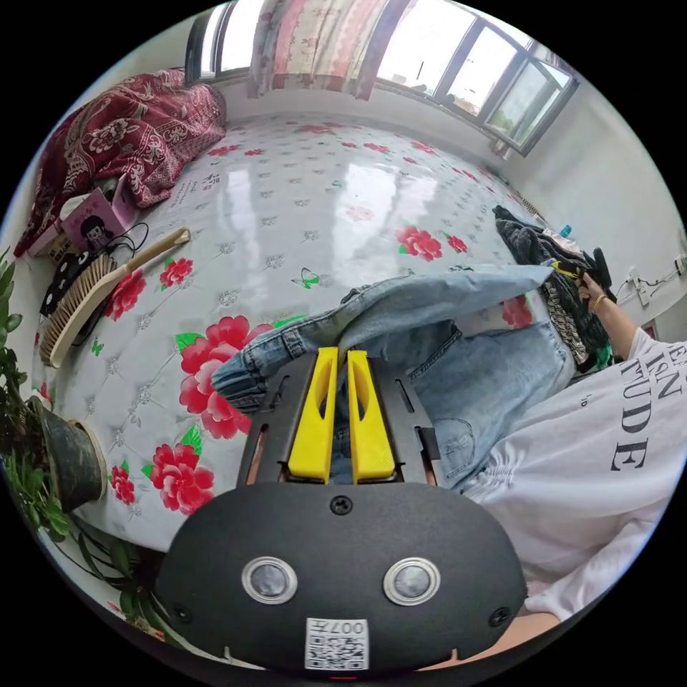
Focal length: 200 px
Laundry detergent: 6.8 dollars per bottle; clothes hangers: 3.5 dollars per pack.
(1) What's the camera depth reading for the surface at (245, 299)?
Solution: 32.3 centimeters
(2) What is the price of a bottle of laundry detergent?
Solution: A bottle of laundry detergent costs 6.8 dollars.
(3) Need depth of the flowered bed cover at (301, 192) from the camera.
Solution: 45.6 centimeters
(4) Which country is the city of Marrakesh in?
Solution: Morocco
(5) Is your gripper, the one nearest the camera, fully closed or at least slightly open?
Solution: Slightly open
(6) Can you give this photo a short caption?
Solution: Handling denim on a floral-patterned surface
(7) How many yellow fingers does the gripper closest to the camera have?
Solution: It has two yellow fingers.
